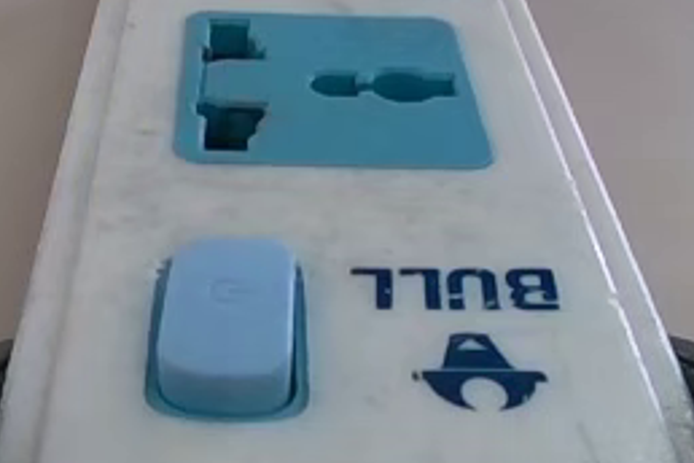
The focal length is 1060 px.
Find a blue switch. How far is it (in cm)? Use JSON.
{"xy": [232, 289], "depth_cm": 8.7}
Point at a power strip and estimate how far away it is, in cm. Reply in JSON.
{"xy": [351, 434], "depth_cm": 8.1}
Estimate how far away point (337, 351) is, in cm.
8.7
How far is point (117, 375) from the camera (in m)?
0.085
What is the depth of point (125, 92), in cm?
11.9
